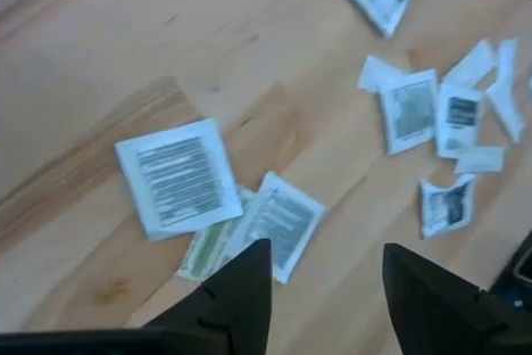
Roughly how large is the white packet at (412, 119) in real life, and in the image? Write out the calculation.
Physical size: about 5.1 cm
Endpoints: (406, 75), (416, 145)
Size in pixels = sqrt((416 - 406)^2 + (145 - 75)^2) = 71 px
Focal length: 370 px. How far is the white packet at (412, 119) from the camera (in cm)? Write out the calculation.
Distance = focal length * physical size / size in pixels = 370 * 5.1 / 71 = 26.6 cm
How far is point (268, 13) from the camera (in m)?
0.21
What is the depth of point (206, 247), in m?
0.21
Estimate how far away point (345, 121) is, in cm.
24.4
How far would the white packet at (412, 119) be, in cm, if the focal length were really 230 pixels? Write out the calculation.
Distance = focal length * physical size / size in pixels = 230 * 5.1 / 71 = 16.5 cm
